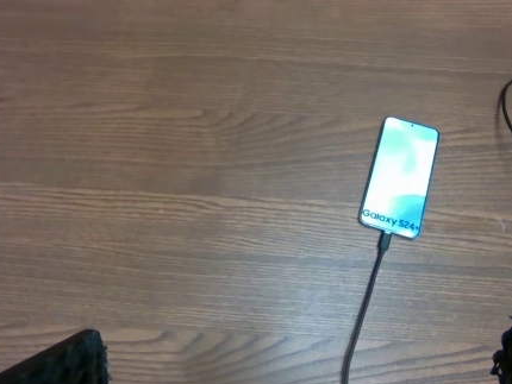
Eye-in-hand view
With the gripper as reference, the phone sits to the right.
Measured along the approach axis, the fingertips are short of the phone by 14.7in.
